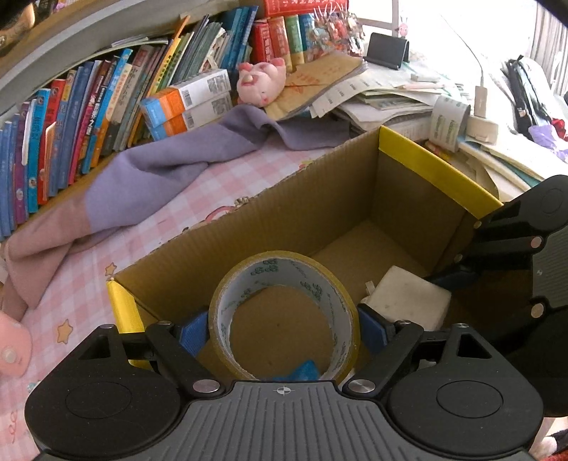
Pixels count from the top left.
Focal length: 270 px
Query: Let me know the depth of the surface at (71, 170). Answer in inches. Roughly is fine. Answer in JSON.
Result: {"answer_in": 14}
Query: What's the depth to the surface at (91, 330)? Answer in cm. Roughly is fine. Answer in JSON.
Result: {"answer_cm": 24}
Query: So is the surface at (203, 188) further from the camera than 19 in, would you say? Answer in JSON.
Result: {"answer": false}
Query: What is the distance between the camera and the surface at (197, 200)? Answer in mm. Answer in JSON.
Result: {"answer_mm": 343}
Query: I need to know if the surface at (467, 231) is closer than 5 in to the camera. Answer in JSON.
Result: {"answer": false}
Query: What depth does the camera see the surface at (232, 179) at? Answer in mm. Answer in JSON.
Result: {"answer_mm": 362}
